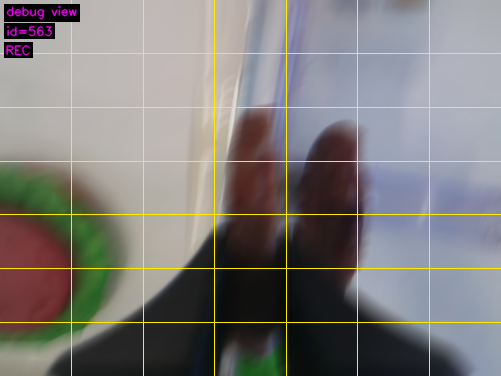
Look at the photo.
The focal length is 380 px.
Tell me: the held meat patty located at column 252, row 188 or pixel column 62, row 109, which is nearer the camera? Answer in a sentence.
That would be the held meat patty located at column 252, row 188.
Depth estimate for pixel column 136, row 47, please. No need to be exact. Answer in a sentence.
The depth is 222 millimetres.
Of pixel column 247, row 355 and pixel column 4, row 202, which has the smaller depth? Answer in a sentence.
Pixel column 247, row 355 is nearer the lens.
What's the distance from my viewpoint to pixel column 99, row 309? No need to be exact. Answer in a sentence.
I'd say 245 millimetres.
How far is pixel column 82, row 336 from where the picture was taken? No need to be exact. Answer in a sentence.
That's 272 millimetres.
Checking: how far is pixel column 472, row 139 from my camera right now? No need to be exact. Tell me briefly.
About 239 millimetres.
